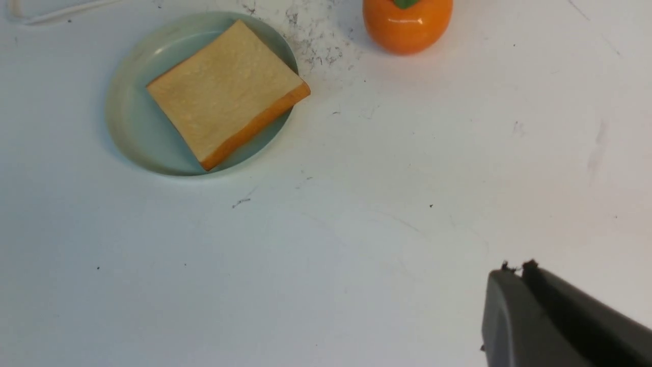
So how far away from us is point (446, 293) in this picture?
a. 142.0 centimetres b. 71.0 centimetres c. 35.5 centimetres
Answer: c
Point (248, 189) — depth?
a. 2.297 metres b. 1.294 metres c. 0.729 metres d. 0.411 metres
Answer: d
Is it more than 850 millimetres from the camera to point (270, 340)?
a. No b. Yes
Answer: a
